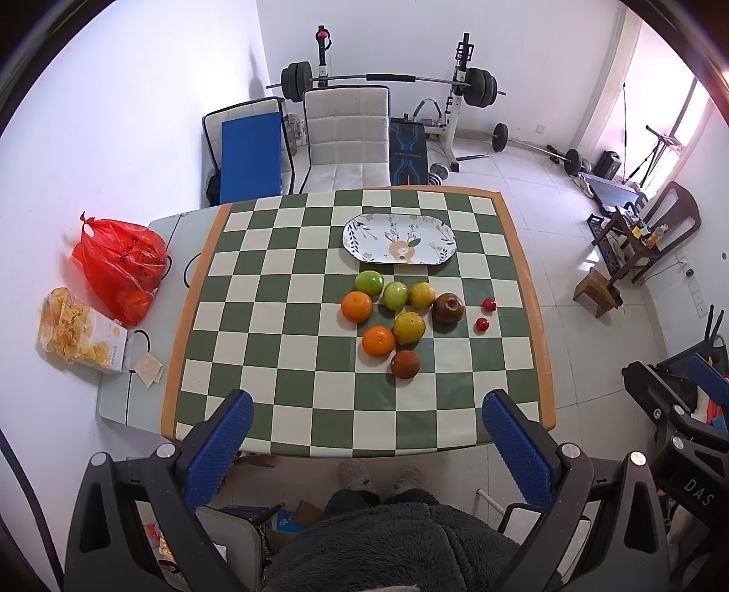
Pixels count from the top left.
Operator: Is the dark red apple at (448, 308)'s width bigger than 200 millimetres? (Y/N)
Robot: N
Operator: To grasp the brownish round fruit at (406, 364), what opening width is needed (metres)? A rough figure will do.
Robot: around 0.06 metres
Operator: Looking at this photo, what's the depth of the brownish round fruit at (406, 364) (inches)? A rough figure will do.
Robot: around 20 inches
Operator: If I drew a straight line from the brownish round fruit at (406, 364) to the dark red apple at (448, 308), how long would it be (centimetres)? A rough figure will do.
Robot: around 15 centimetres
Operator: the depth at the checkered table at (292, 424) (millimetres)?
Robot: around 508 millimetres
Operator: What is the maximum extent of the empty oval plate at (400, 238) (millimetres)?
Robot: around 287 millimetres
